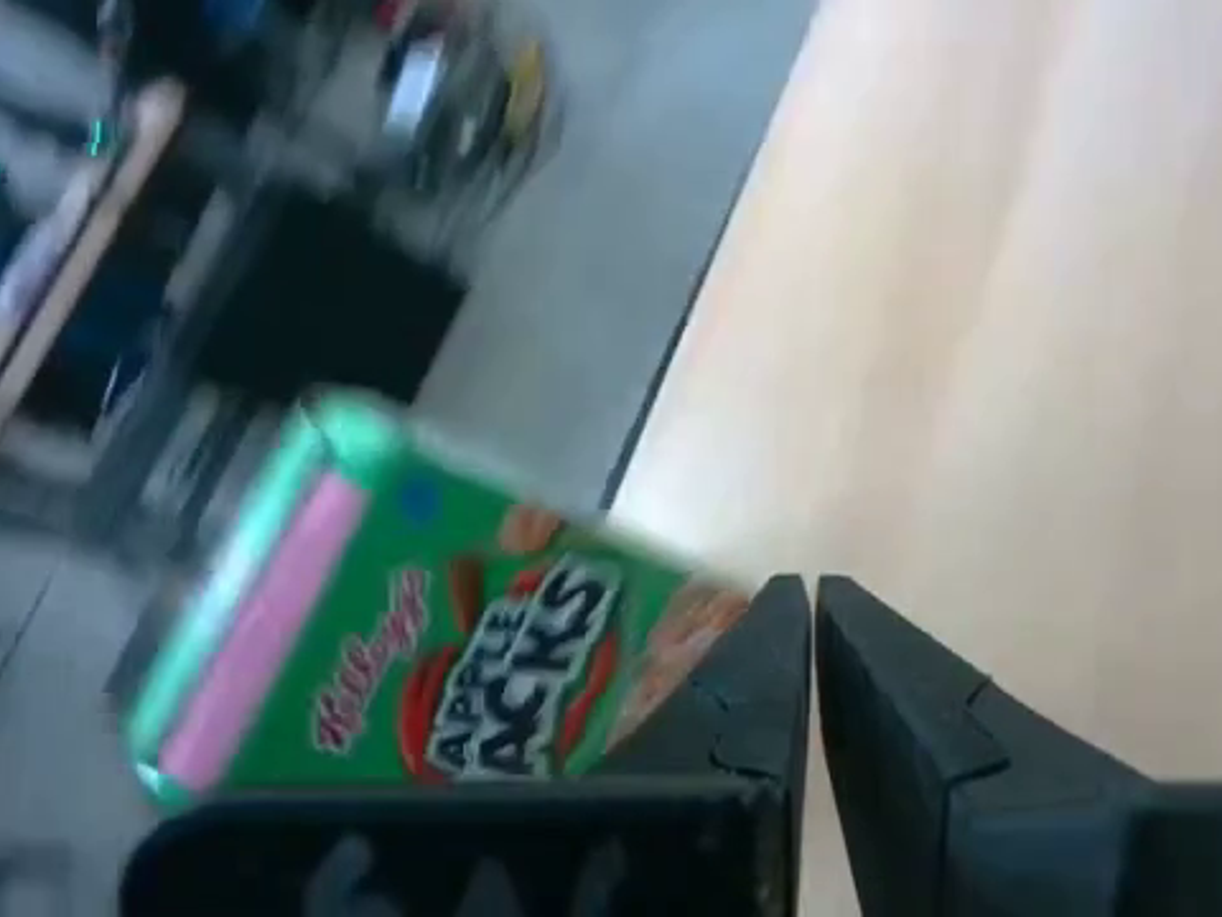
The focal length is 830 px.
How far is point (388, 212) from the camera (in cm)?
295.0
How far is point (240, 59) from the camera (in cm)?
281.1
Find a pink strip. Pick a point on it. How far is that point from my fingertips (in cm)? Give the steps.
Where the fingertips would meet: pixel (811, 610), depth ≈ 11.0 cm
Pink strip: pixel (278, 602), depth ≈ 13.3 cm
Ahead = object depth − fingertip depth = 13.3 − 11.0 = 2.3 cm
Right of the fingertips ≈ -8.4 cm
Down from the fingertips ≈ 0.3 cm
Straight-line distance = √(ahead² + right² + down²) = √(2.3² + (-8.4)² + 0.3²) = 8.7 cm
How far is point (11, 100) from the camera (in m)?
2.100
